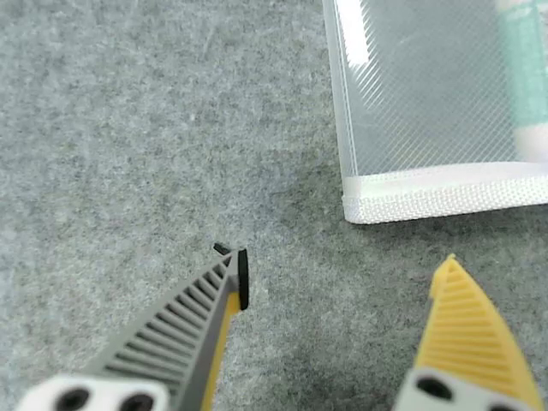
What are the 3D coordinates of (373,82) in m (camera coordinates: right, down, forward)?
(0.046, -0.049, 0.162)

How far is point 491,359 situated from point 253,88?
0.402 ft

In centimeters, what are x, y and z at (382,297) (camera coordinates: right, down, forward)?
(5.2, 4.2, 17.0)

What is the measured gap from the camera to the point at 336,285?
0.17 meters

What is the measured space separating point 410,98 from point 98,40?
13.0 cm

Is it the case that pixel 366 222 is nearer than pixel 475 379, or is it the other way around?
pixel 475 379

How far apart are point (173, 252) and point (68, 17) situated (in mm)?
103

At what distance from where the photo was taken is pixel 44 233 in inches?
6.28

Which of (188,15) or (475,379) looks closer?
(475,379)

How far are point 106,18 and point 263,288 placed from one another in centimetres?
12.8

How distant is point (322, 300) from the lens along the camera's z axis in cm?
16.8

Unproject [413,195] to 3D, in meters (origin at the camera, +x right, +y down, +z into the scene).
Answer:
(0.058, -0.002, 0.151)

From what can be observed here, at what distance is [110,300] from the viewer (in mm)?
162

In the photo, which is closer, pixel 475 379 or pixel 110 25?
pixel 475 379

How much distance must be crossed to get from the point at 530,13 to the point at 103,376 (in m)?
0.19

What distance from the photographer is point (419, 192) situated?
0.495 ft

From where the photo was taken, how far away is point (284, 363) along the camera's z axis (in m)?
0.17

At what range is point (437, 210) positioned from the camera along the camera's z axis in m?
0.15

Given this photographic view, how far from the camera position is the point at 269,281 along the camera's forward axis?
0.17 meters

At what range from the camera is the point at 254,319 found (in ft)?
0.55

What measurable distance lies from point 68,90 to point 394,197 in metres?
0.14
